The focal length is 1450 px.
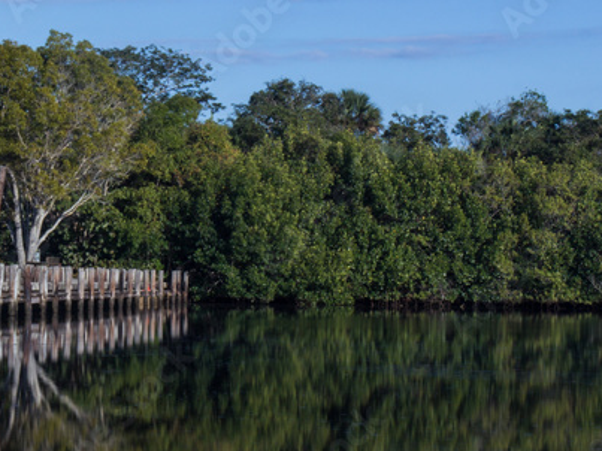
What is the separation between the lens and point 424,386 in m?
23.1

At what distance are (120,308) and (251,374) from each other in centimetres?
2486

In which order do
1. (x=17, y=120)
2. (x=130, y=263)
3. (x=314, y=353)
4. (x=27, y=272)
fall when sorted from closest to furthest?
(x=314, y=353) → (x=27, y=272) → (x=17, y=120) → (x=130, y=263)

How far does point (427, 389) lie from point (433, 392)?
1.54ft

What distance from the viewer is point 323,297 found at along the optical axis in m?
59.8

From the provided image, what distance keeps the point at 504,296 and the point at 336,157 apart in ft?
30.9

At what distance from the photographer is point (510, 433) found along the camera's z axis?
17.3 metres

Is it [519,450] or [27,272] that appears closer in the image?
[519,450]

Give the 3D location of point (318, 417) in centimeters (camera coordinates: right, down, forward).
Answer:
(22, 245, 1855)

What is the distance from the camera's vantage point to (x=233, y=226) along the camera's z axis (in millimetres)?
58917

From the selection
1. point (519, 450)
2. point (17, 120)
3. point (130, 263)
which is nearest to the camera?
point (519, 450)

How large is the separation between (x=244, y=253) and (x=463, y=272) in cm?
972

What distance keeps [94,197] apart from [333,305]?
12596 mm

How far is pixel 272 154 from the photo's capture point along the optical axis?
62.6 meters

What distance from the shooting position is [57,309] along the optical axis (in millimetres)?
41974

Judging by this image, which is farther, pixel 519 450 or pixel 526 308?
pixel 526 308

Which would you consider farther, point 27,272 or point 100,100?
point 100,100

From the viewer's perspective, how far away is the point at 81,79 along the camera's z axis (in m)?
51.2

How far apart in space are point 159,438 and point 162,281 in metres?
38.3

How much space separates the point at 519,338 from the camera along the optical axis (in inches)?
1499

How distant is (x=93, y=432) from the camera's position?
646 inches

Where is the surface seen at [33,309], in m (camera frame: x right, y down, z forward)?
(-8.10, 2.56, 43.52)

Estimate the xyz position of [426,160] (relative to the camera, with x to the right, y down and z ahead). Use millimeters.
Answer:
(5378, -2799, 63256)
